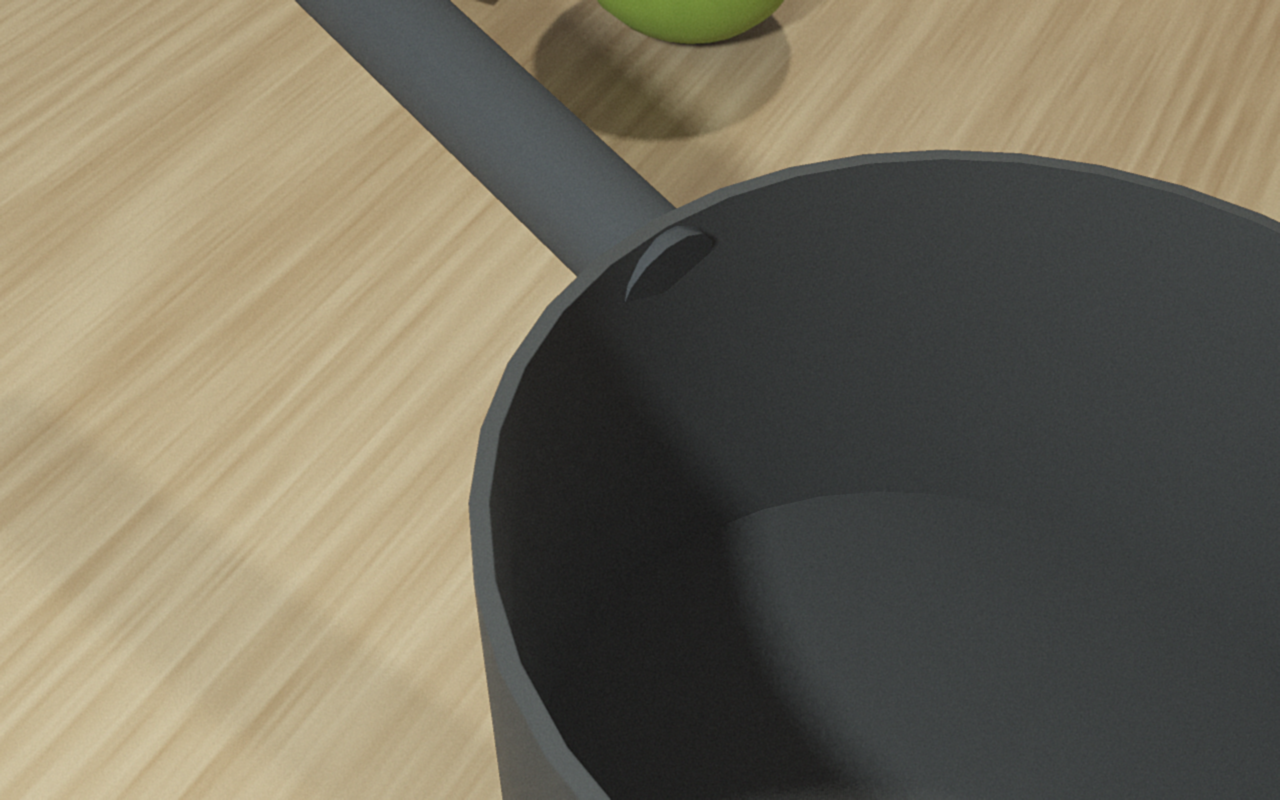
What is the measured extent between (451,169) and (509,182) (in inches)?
6.22

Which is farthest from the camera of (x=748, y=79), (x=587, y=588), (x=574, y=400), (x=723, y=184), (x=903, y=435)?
(x=748, y=79)

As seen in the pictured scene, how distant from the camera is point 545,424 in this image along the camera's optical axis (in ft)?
0.841

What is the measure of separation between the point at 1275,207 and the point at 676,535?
21.6cm

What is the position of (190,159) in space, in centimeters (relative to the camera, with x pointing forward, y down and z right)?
(43.1, -6.9, -12.8)

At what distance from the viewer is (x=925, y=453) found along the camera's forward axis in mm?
335

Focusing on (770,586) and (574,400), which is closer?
(574,400)

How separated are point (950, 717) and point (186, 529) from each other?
170 mm

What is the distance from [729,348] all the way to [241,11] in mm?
264

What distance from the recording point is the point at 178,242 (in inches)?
15.97

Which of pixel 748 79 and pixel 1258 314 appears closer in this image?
pixel 1258 314

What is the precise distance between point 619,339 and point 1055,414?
10.4cm

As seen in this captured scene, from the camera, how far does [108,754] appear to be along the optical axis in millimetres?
297

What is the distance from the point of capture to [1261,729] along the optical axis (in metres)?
0.302

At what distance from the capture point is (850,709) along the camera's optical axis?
30.3 centimetres

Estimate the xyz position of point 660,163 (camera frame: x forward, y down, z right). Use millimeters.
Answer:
(435, -68, 6)

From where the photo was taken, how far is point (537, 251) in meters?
0.407

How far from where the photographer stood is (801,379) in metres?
0.314

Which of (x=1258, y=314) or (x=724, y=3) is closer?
(x=1258, y=314)

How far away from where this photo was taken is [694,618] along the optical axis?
0.318m

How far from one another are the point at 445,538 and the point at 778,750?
3.53 inches

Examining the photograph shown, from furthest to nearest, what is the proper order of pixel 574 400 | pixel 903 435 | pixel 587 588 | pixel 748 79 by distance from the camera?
pixel 748 79, pixel 903 435, pixel 587 588, pixel 574 400

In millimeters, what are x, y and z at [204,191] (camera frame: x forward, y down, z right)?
(421, -58, -121)
